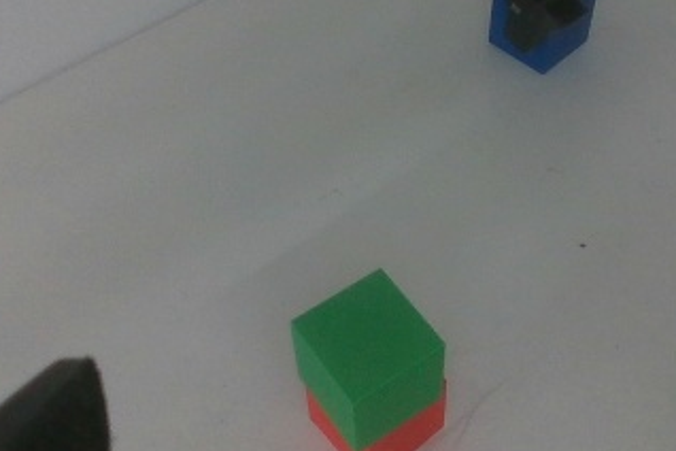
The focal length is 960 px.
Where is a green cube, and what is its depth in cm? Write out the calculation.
Pixel: (368, 345)
Edge pixels: (332, 299), (411, 418)
Apparent size = √((411 - 332)² + (418 - 299)²) = 143 px
Actual size ≈ 6.8 cm
Depth = focal length × actual size / apparent size = 960 × 6.8 / 143 = 45.7 cm
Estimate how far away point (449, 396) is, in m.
0.513
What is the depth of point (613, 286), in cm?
55.2
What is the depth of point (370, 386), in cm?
40.7
